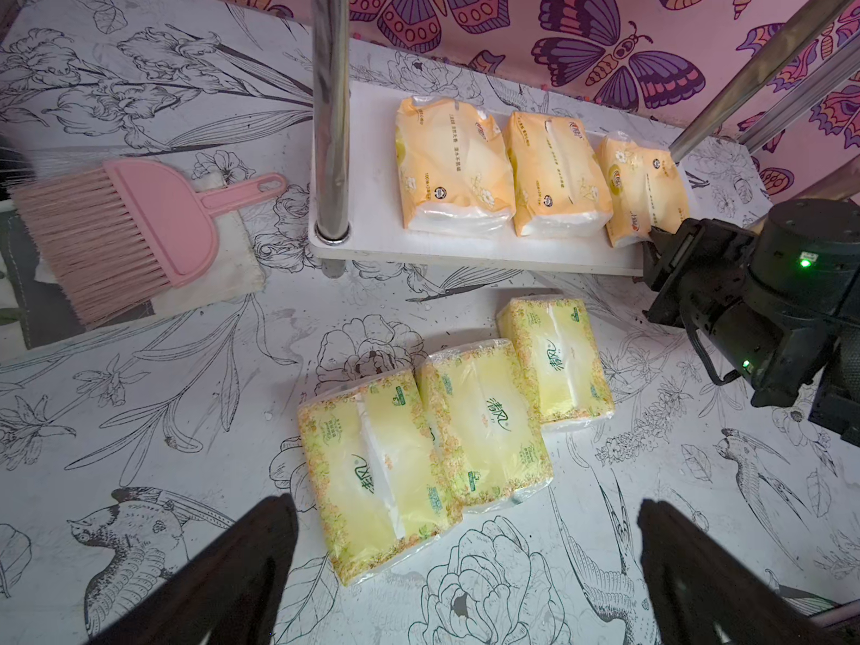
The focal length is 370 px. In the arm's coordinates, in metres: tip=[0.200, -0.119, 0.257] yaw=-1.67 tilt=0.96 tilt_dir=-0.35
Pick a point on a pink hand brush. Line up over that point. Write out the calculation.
Pink hand brush: pixel (121, 221)
Going straight down, the gripper lands at: (378, 508)
Error right in the picture ≈ -0.231 m
Error up in the picture ≈ 0.204 m
Picture right, in the arm's axes = (cos(yaw), sin(yaw)) = (cos(-1.67), sin(-1.67)) = (-0.099, -0.995)
Picture up, in the arm's axes = (-sin(yaw), cos(yaw)) = (0.995, -0.099)
Move = error right × picture right + error up × picture up = -0.231 × (-0.099, -0.995) + 0.204 × (0.995, -0.099) = (0.226, 0.210) m
New position = tip + move = (0.200, -0.119) + (0.226, 0.210) = (0.426, 0.091) m
Distance to move = √(0.226² + 0.210²) = 0.309 m
Lined up before the move (within 0.02 m)? 0.309 ≥ 0.02, so no
